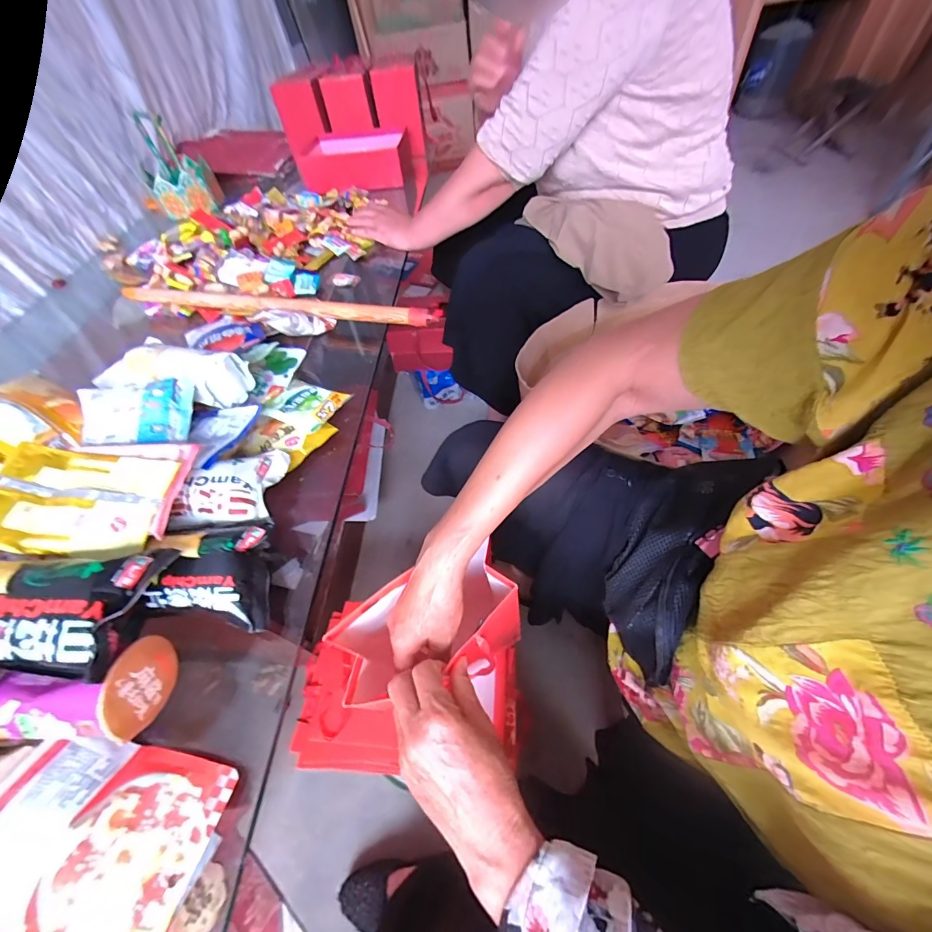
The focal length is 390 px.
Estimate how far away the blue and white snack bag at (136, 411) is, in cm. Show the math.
Opposite edges: (82, 414), (193, 409)
Real size ≈ 12.9 cm
Apparent size = √((193 - 82)² + (414 - 409)²) = 111 px
Depth = focal length · real size / apparent size = 390 · 12.9 / 111 = 45.3 cm
